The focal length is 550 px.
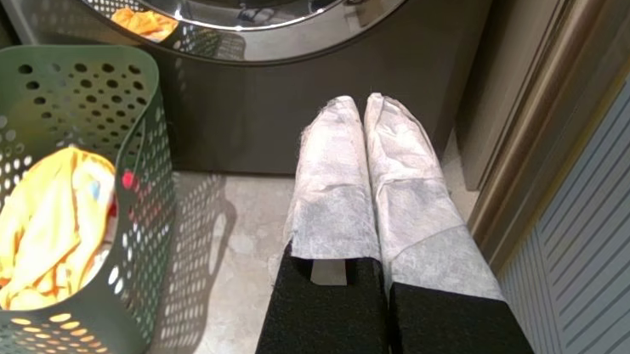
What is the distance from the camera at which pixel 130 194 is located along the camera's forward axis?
62.8 cm

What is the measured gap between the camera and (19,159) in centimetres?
81.1

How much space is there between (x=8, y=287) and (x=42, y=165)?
17.5 centimetres

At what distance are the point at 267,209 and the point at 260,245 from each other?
6.7cm

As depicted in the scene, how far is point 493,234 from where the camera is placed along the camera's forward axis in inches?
13.92

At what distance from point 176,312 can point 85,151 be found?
0.913ft

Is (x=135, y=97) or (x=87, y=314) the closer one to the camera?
(x=87, y=314)

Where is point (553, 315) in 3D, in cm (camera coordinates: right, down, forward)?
(17.3, 9.9, 40.7)

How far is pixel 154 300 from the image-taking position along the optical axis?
0.78 meters

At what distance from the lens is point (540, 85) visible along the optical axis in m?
0.26

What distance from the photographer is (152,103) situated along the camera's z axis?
675mm

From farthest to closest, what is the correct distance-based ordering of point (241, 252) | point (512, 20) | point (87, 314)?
point (241, 252) → point (512, 20) → point (87, 314)

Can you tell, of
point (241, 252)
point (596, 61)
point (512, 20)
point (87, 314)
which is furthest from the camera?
point (241, 252)

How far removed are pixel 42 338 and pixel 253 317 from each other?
29.8 centimetres

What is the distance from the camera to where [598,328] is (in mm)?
346

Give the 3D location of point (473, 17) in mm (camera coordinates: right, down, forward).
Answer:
(201, -204, 686)

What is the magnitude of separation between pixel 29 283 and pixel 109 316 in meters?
0.20

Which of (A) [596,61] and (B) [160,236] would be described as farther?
(B) [160,236]

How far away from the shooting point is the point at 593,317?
0.35 metres

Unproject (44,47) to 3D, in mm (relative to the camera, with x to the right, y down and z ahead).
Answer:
(-364, -175, 730)

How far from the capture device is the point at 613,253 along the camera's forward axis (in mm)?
325

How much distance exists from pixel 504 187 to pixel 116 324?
0.51 meters

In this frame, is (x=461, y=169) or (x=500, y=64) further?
(x=461, y=169)
